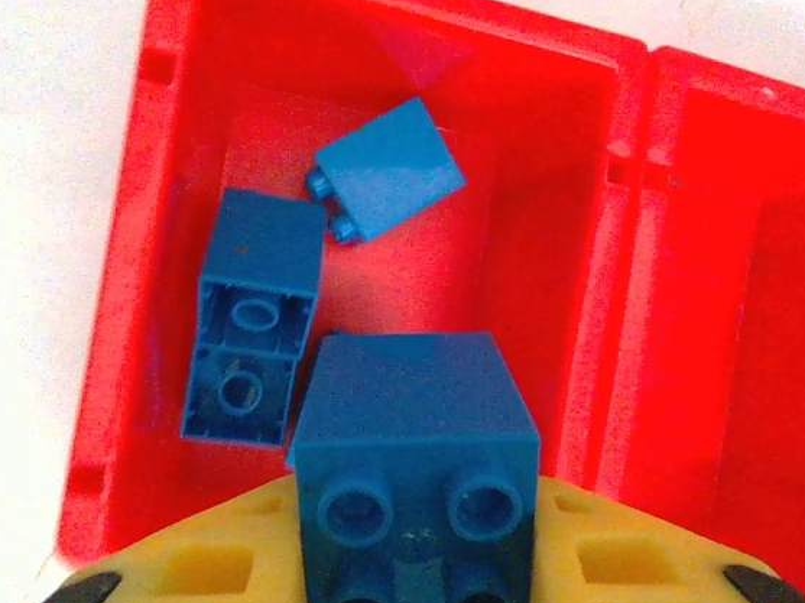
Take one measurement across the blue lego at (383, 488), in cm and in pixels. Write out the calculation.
True size ~ 3.1 cm
Opposite edges: (296, 488), (536, 488)
Apparent size = 536 - 296 = 240 px
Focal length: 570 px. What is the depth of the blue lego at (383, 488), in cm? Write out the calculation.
Distance from the camera = focal length * true size / apparent size = 570 * 3.1 / 240 = 7.4 cm
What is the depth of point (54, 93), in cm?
18.4
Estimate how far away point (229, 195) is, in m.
0.172
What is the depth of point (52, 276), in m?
0.186
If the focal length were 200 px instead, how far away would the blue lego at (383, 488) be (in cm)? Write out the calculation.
Distance from the camera = focal length * true size / apparent size = 200 * 3.1 / 240 = 2.6 cm
